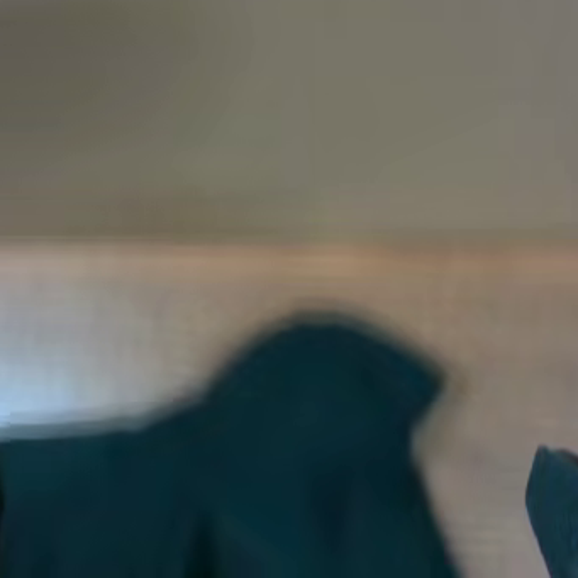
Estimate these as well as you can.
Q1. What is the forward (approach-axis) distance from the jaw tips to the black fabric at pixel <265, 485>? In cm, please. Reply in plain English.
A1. Only counting the approach direction, the black fabric at pixel <265, 485> is forward of the fingertip plane by 11.0 centimeters.

